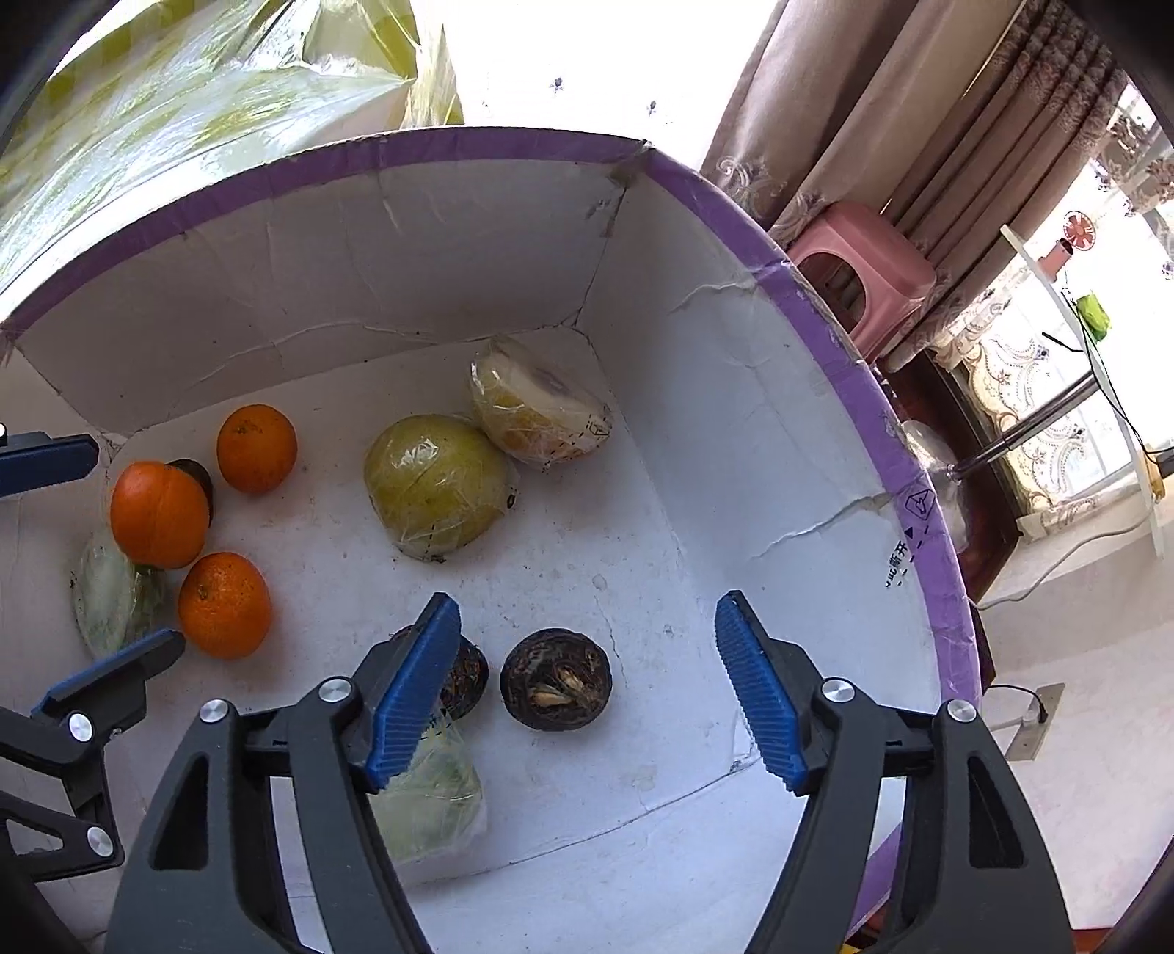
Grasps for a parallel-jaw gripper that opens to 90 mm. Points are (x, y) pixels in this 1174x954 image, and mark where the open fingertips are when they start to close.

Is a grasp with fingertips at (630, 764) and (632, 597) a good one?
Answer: No

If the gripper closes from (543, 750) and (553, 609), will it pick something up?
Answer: Yes

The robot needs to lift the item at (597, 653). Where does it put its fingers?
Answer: [[539, 756], [567, 605]]

